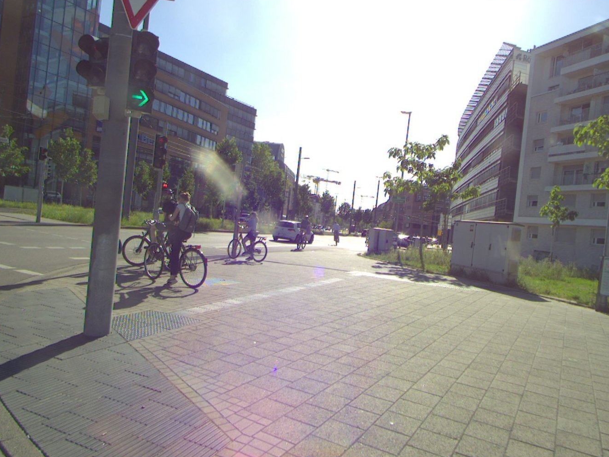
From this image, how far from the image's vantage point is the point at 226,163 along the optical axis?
32.8m

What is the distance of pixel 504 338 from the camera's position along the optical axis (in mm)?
6502

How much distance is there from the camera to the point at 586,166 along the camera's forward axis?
39271 millimetres

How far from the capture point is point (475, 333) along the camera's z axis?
6.70 meters

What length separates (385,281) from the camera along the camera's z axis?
40.2ft

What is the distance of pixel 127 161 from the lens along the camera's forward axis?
5.02m

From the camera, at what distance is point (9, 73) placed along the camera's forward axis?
58.3m

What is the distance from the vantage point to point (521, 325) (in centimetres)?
758

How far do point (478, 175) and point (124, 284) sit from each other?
64842mm

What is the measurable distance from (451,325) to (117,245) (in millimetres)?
4986

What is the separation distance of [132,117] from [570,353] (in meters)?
6.21

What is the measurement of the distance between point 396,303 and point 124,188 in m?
5.60

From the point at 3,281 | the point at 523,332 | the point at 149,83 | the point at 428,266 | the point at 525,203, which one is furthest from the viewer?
the point at 525,203

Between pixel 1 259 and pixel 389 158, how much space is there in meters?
16.1

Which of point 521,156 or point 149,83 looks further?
point 521,156

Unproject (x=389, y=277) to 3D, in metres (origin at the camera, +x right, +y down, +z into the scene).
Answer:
(2.54, 1.39, 13.35)

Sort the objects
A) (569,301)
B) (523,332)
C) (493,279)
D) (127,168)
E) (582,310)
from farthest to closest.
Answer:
(493,279) > (569,301) > (582,310) > (523,332) > (127,168)

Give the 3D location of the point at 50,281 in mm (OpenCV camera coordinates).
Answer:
(-4421, 893, 8020)

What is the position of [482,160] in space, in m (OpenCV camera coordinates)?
(25.10, -9.14, 62.78)

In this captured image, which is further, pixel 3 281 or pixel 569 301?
pixel 569 301

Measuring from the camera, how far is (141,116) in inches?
189

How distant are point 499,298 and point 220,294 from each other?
6.99 meters

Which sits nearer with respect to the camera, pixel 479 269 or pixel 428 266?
pixel 479 269
